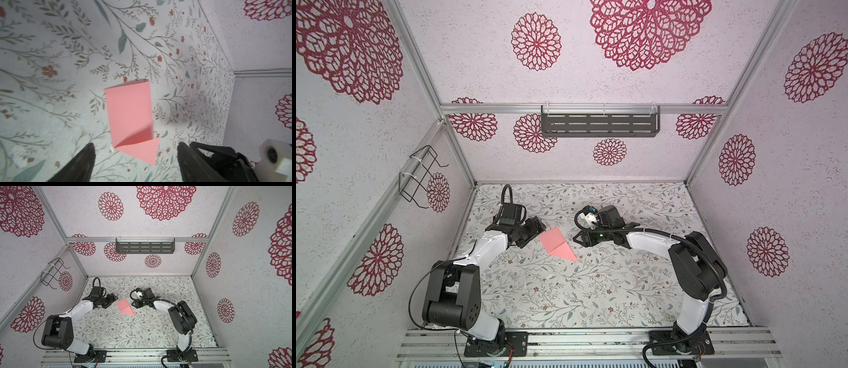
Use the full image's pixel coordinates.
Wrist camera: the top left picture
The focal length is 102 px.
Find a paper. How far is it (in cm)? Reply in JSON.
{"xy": [129, 108], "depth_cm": 19.9}
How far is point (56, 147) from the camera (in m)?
0.136
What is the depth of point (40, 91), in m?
0.123
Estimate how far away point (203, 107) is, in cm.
40.1
